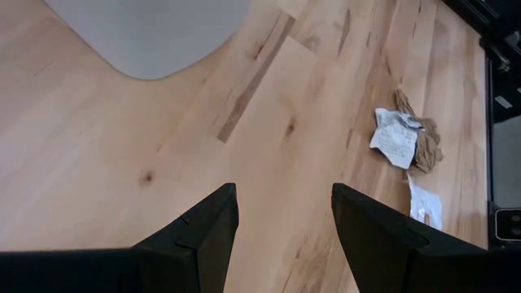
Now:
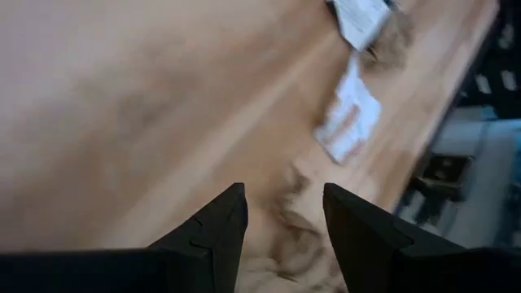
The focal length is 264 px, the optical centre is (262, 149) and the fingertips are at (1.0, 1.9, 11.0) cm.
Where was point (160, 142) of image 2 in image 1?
out of view
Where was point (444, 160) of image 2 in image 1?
[512, 215]
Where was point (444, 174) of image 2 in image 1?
[518, 229]
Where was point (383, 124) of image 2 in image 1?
[447, 205]
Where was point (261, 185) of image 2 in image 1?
out of view
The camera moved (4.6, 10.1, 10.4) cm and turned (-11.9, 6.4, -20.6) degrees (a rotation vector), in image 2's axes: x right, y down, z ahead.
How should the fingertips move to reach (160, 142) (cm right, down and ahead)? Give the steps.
Same point in image 1: out of view, so can't triangulate
Depth by eye: about 15.7 cm
Right of the camera = (x - centre x) * depth / focal length = (160 - 262) * 15.7 / 264 = -6.1 cm
Down from the camera = (y - centre y) * depth / focal length = (142 - 149) * 15.7 / 264 = -0.4 cm
From the fingertips = (right, down, depth) - fingertips = (-6.1, -0.4, 15.7) - (1.0, 1.9, 11.0) = (-7.1, -2.3, 4.7) cm
If I closed now, would that point be between the fingertips? no
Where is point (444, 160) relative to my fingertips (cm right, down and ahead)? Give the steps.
Same point in image 1: (512, 215)
Lens distortion: small
With the camera's turn undone = (512, 215) rotated by (11.9, -6.4, 20.6) degrees = (426, 224)
Shift in y = 224 - 160 = 64 px
Pixels from centre = 224 - 149 = 75 px
Depth = (focal length * move down - pixels from centre * move ahead) / shift = (264 * 10.1 - 75 * 10.4) / 64 = (2666.4 - 780) / 64 = 1886.4 / 64 = 29.5 cm
Right of the camera: about 20.5 cm
Down from the camera: about 1.3 cm
From the fingertips = (right, down, depth) - fingertips = (20.5, 1.3, 29.5) - (1.0, 1.9, 11.0) = (19.5, -0.6, 18.5) cm
If I closed now, would that point be between the fingertips? no
